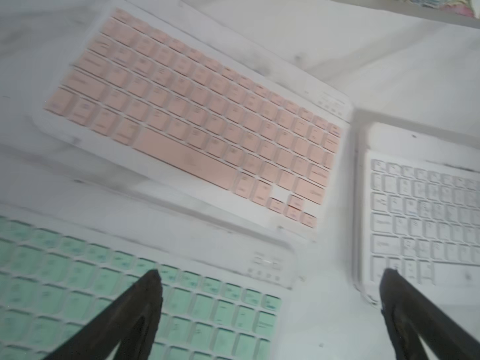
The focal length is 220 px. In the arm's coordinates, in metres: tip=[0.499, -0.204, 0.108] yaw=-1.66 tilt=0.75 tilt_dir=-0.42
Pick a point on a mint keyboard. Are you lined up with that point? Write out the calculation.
Mint keyboard: pixel (40, 279)
Where the gripper would land if lowered straight down: (240, 249)
Error right in the picture ≈ -0.132 m
Error up in the picture ≈ -0.013 m
Picture right, in the arm's axes = (cos(yaw), sin(yaw)) = (cos(-1.66), sin(-1.66)) = (-0.089, -0.996)
Picture up, in the arm's axes = (-sin(yaw), cos(yaw)) = (0.996, -0.089)
Move = error right * picture right + error up * picture up = -0.132 * (-0.089, -0.996) + (-0.013) * (0.996, -0.089) = (-0.001, 0.133) m
Target = tip + move = (0.499, -0.204) + (-0.001, 0.133) = (0.498, -0.071) m
Distance to move = sqrt((-0.001)^2 + 0.133^2) = 0.133 m
Lined up (within 0.02 m)? 0.133 >= 0.02, so no
